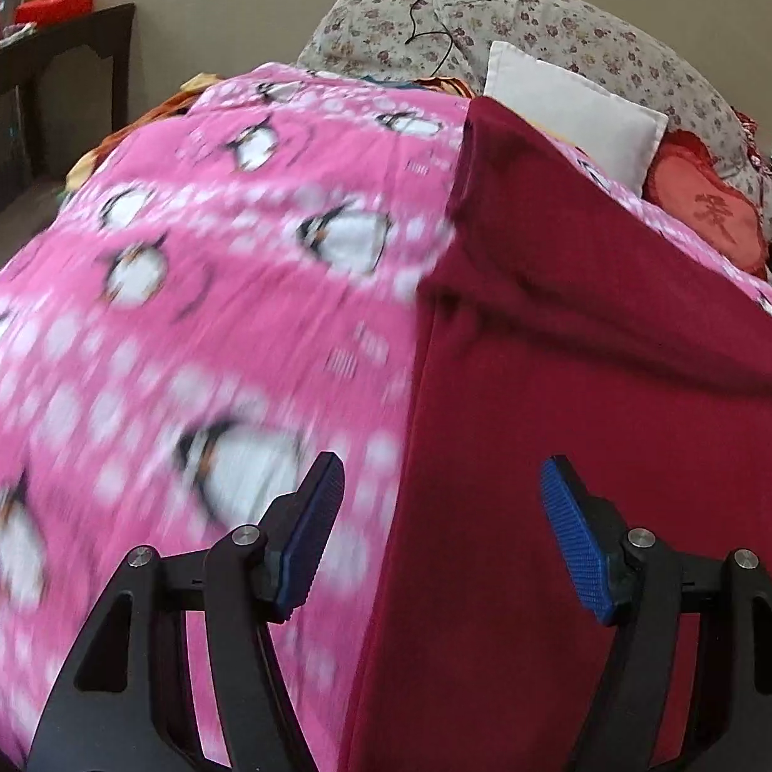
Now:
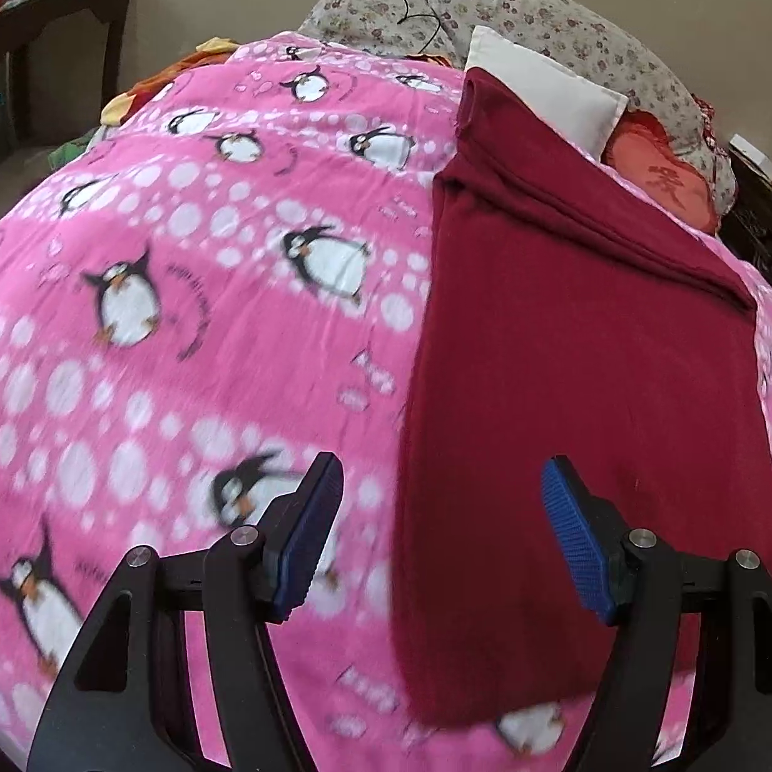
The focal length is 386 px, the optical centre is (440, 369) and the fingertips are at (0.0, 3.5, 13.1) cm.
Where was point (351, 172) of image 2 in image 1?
[293, 291]
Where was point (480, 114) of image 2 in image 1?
[486, 176]
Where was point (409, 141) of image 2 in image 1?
[385, 222]
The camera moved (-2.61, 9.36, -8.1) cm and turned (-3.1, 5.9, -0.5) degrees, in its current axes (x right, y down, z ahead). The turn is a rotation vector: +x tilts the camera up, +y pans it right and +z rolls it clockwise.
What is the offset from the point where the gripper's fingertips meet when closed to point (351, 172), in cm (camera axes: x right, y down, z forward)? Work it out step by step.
Same point in image 1: (293, 291)
Lens distortion: noticeable, but triangulation still works here
With the camera's turn undone = (293, 291) rotated by (3.1, -5.9, 0.5) degrees = (244, 263)
Parallax in x = 244 - 351 = -107 px
Pixels from centre = 244 - 440 = -196 px
Depth = (focal length * move right - pixels from centre * move ahead) / parallax = (386 * (-2.61) - (-196) * (-8.1)) / (-107) = (-1007.46 - 1587.6) / (-107) = -2595.06 / (-107) = 24.3 cm
Right of the camera ~ -6.3 cm
Down from the camera ~ -13.9 cm
From the fingertips = (right, down, depth) - fingertips = (-6.3, -13.9, 24.3) - (0.0, 3.5, 13.1) = (-6.3, -17.4, 11.2) cm
Between the fingers? no
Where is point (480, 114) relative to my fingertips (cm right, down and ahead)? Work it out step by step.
Same point in image 1: (486, 176)
Lens distortion: too large to triangulate
Estimated depth ~ 25.3 cm
Right of the camera ~ 3.2 cm
Down from the camera ~ -19.9 cm
From the fingertips = (right, down, depth) - fingertips = (3.2, -19.9, 25.3) - (0.0, 3.5, 13.1) = (3.2, -23.4, 12.2) cm
Between the fingers? no
